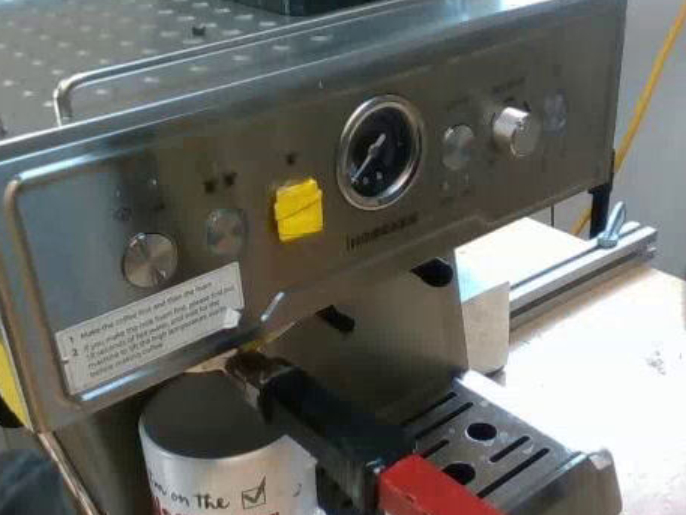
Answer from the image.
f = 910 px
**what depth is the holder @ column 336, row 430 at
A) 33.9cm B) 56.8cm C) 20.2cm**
A

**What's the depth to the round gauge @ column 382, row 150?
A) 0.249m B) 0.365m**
B

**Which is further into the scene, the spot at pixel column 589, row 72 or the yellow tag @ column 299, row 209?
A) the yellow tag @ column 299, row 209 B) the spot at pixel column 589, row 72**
B

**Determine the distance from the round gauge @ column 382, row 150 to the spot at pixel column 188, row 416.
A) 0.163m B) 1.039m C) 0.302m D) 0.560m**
A

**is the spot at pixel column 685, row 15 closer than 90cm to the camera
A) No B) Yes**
A

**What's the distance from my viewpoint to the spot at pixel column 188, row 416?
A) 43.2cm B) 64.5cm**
A

